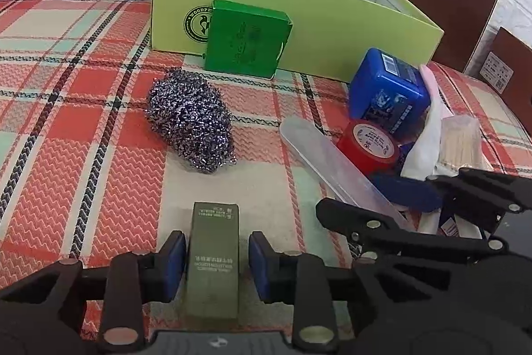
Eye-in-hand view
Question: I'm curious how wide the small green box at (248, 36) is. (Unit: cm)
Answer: about 6.3 centimetres

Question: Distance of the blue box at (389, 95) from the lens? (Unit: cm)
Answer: about 23.6 centimetres

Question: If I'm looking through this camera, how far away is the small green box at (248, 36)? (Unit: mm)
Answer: about 254 millimetres

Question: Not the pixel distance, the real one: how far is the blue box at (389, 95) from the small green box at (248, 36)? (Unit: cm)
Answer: about 12.4 centimetres

